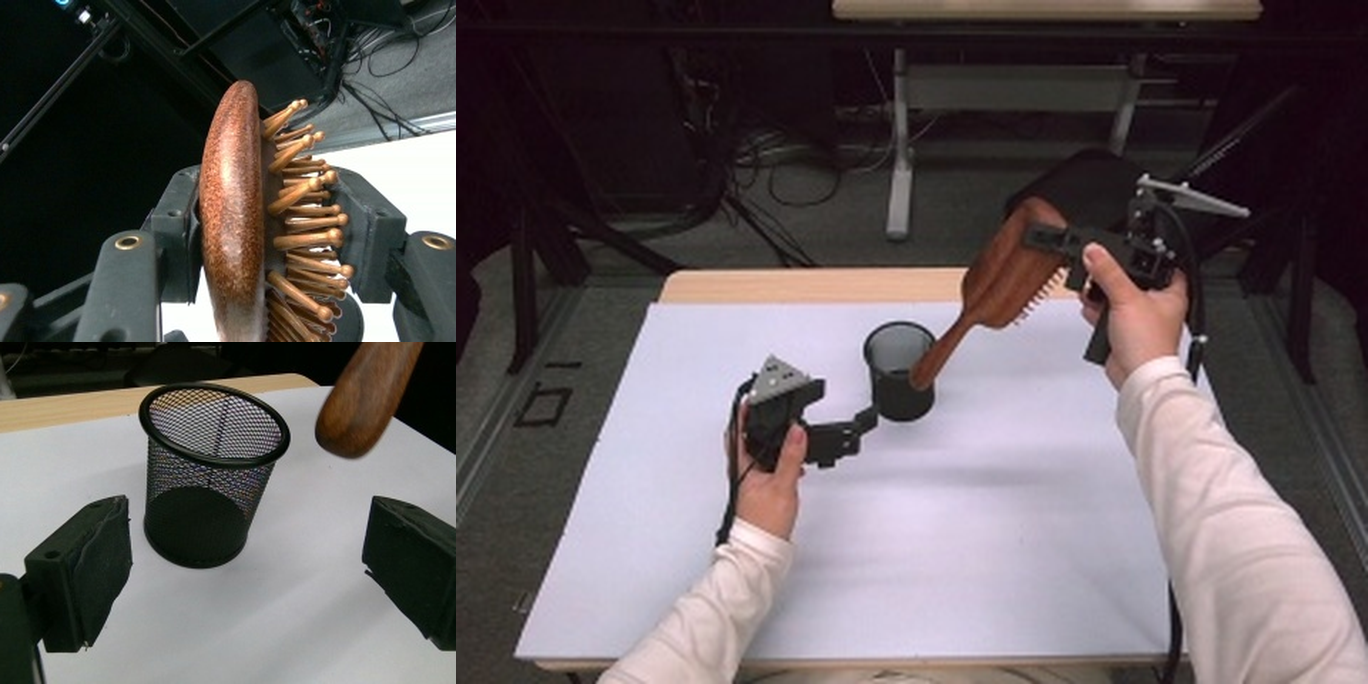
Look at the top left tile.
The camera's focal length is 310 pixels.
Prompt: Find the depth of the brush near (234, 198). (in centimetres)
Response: roughly 7 centimetres

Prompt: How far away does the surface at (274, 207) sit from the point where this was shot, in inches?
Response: roughly 3 inches

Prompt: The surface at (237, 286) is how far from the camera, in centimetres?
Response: roughly 7 centimetres

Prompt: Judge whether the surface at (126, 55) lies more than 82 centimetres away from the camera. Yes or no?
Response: yes

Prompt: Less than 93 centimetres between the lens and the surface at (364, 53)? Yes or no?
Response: no

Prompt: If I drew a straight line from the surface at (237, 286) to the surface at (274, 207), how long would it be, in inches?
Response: roughly 1 inch

